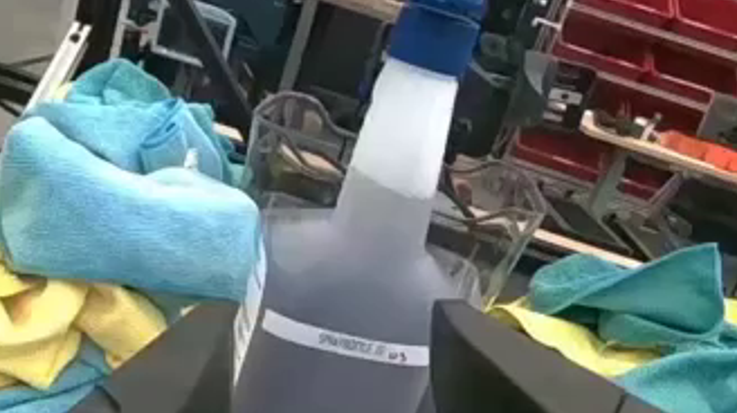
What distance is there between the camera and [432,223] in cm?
32.2

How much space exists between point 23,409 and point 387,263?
182mm

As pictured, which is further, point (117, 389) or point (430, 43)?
point (430, 43)

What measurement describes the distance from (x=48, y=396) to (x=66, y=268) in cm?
6.3

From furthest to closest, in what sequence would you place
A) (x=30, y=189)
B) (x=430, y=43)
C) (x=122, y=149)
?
(x=122, y=149), (x=30, y=189), (x=430, y=43)

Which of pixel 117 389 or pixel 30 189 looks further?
pixel 30 189

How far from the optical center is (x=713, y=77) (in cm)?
427.9

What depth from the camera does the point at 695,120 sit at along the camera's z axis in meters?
4.02

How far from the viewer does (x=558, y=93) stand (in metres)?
0.61

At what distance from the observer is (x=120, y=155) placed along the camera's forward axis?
56.5 centimetres

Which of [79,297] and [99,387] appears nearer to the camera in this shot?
[99,387]

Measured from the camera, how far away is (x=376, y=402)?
0.32 m

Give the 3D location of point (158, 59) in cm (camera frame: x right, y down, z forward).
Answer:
(-85.8, -59.8, 287.0)

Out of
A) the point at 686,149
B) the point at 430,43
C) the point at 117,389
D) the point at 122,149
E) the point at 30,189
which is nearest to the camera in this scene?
the point at 117,389

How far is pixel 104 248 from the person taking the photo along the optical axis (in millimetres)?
335

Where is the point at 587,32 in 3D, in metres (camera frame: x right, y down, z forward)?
(1.246, -1.013, 4.423)

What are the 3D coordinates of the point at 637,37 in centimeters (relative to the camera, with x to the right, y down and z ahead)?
(149.7, -96.5, 436.0)

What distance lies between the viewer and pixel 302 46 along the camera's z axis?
2995mm

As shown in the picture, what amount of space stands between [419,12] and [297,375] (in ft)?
0.51

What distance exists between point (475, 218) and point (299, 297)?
87 millimetres

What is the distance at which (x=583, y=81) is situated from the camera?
0.63 metres

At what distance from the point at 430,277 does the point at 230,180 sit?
0.41 meters

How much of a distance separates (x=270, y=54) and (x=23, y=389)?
8.938ft
